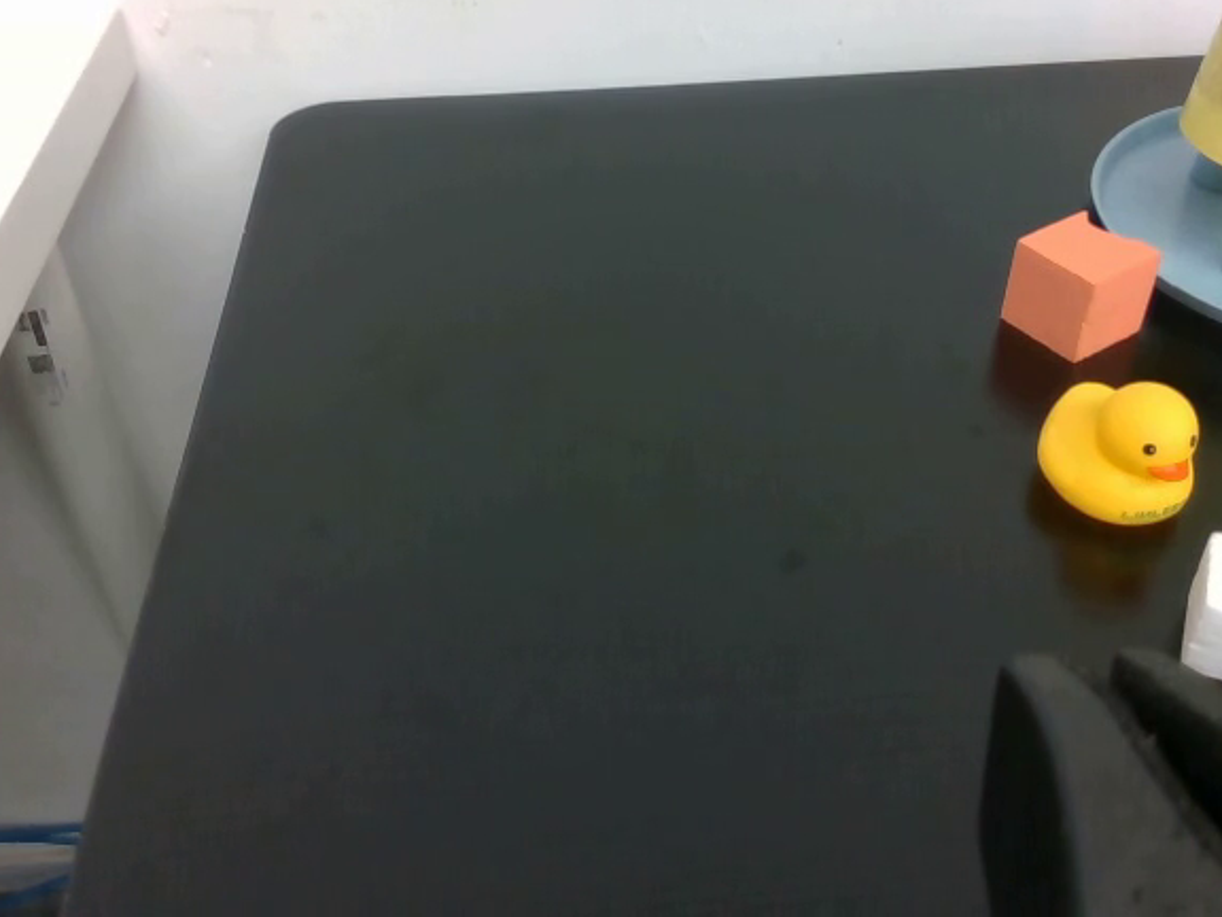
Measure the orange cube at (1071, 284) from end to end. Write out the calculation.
Actual span ≈ 5.6 cm
Opposite edges: (1014, 255), (1141, 319)
Span in the image = √((1141 - 1014)² + (319 - 255)²) = 142 px
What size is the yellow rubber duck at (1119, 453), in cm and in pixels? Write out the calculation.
Actual span ≈ 4.9 cm
Opposite edges: (1038, 453), (1193, 453)
Span in the image = 1193 - 1038 = 155 px
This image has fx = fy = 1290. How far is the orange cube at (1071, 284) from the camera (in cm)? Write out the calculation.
Distance from the camera = focal length · actual span / span in the image = 1290 · 5.6 / 142 = 50.9 cm
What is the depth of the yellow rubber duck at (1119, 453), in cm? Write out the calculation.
Distance from the camera = focal length · actual span / span in the image = 1290 · 4.9 / 155 = 40.8 cm
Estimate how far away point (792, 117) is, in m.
0.668
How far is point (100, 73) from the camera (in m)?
0.622
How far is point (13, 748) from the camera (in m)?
1.063
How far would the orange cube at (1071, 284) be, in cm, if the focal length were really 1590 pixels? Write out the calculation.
Distance from the camera = focal length · actual span / span in the image = 1590 · 5.6 / 142 = 62.7 cm
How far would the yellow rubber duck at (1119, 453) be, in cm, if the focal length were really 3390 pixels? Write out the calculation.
Distance from the camera = focal length · actual span / span in the image = 3390 · 4.9 / 155 = 107.2 cm
